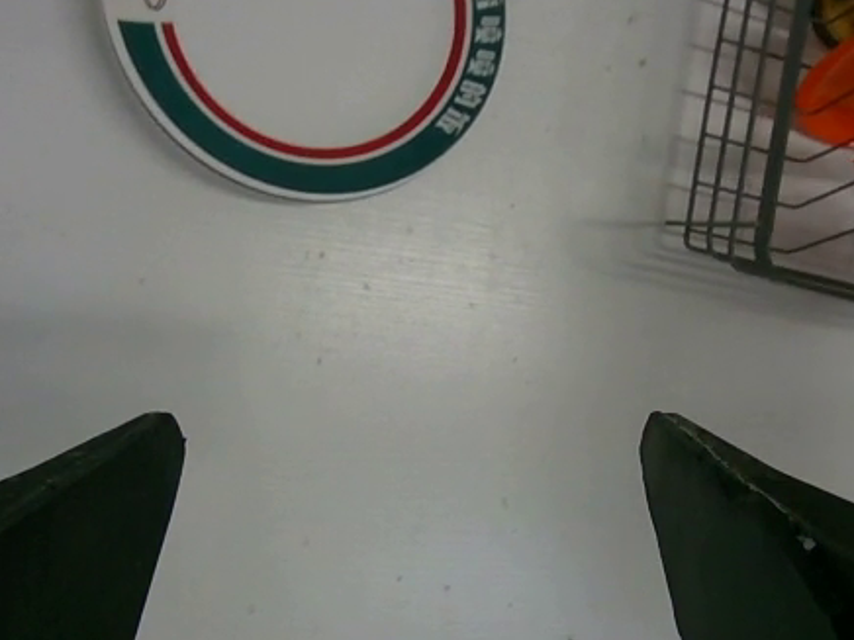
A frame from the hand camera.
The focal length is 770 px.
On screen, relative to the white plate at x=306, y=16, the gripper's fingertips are lower.
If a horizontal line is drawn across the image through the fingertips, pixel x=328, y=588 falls below it.
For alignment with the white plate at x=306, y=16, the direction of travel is left.
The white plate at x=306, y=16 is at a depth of 15.6 inches.
